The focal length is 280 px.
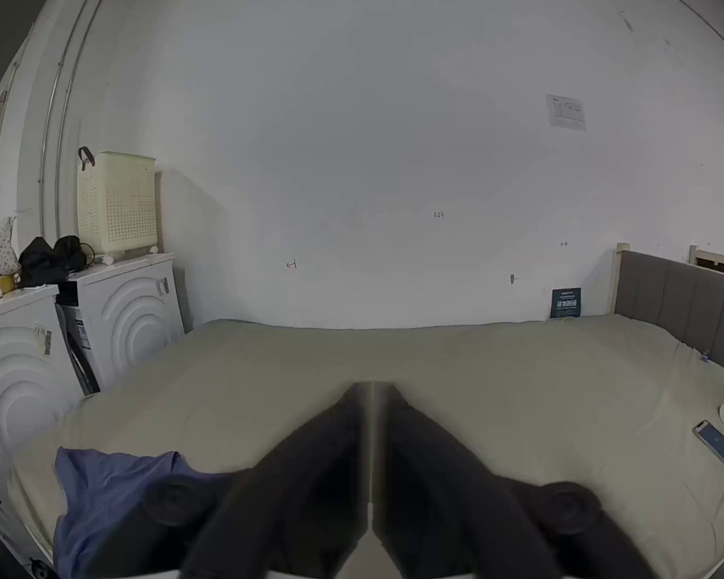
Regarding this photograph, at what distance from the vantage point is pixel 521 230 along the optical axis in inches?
42.63

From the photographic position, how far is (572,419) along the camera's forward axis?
19.46 inches

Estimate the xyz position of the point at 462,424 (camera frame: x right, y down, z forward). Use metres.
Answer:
(0.220, 0.305, 0.566)

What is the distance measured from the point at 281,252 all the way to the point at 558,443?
3.897ft

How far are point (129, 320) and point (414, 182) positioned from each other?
1.28 meters

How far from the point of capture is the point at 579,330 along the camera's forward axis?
92.3 centimetres

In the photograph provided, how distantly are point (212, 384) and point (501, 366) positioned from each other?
0.86 meters

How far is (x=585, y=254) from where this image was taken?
1068 mm

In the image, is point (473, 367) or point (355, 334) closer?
point (473, 367)

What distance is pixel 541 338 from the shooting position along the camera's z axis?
921mm

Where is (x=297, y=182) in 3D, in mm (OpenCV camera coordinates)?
(-279, -449, 1129)

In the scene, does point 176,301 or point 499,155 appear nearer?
point 499,155

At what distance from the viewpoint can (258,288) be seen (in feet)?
4.16

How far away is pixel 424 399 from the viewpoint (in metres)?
0.67

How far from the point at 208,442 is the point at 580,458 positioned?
2.530 feet

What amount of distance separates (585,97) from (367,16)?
1.14 meters

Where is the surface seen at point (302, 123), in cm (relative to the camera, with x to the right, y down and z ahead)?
(-26.2, -70.5, 105.9)

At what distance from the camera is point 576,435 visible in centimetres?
44.5

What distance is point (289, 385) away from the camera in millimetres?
758

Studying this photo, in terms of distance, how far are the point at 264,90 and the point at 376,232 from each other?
0.85 m

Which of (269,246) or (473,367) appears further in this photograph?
(269,246)
